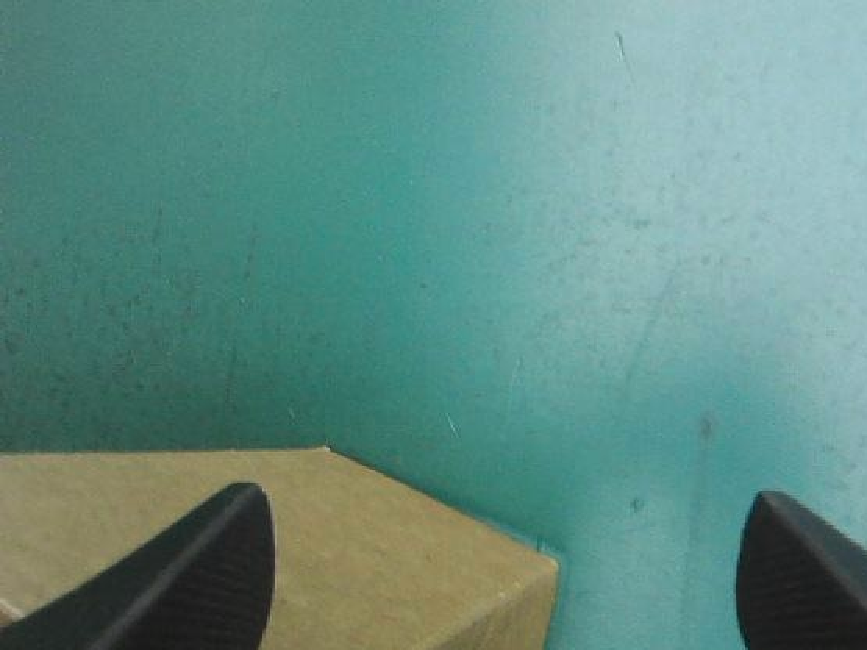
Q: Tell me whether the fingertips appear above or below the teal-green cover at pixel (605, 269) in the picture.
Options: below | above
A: below
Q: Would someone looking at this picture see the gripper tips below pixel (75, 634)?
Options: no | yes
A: no
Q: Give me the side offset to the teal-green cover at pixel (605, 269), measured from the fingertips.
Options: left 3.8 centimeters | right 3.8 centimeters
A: right 3.8 centimeters
